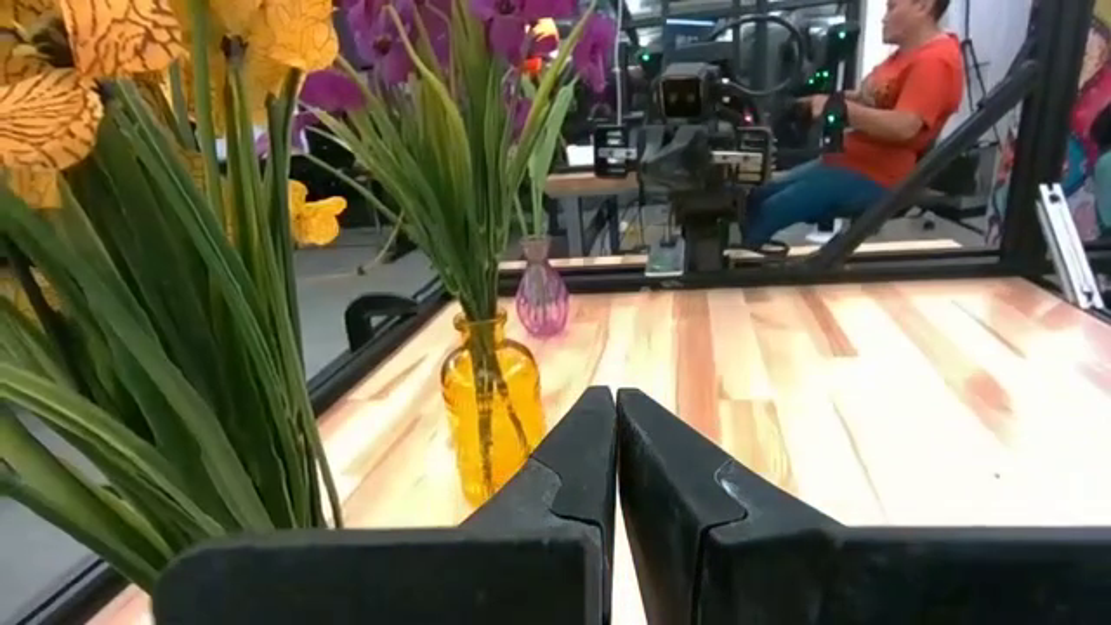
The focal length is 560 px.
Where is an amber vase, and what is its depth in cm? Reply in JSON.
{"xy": [492, 372], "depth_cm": 35.1}
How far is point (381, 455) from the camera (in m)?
0.45
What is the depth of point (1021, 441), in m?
0.38
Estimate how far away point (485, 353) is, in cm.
35.0
